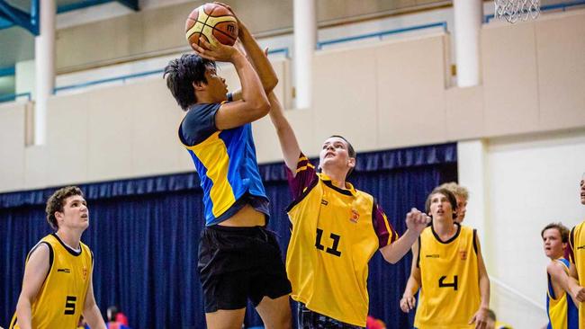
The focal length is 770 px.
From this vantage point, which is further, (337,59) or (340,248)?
(337,59)

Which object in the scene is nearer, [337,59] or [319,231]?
[319,231]

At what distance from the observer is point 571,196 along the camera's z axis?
11.0 meters

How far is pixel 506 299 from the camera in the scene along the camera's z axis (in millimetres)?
11070

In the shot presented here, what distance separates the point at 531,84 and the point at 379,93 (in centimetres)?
233

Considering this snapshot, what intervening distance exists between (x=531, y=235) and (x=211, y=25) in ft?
27.1

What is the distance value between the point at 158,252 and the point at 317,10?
5.31 m

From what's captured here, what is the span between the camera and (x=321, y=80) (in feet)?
41.8

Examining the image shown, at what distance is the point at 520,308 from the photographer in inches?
432

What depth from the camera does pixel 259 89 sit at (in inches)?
157

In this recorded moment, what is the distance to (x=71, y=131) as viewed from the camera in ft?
48.5

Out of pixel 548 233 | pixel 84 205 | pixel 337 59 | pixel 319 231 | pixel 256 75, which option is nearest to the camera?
pixel 256 75

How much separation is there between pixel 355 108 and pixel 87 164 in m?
5.41

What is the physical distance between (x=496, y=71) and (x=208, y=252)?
8269mm

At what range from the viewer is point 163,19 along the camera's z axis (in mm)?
16125

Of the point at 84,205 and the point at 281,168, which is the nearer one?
the point at 84,205

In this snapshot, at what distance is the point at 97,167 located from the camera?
14484mm

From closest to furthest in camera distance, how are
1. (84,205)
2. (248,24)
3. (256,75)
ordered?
(256,75) → (84,205) → (248,24)

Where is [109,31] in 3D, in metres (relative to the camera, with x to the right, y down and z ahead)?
(-3.97, -2.88, 16.77)

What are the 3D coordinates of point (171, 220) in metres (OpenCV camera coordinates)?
(-2.21, 1.03, 14.13)

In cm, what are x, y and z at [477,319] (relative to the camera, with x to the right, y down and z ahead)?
(148, 124, 619)

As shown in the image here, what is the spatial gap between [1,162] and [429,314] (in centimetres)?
1124

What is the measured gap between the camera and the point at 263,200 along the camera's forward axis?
423 cm
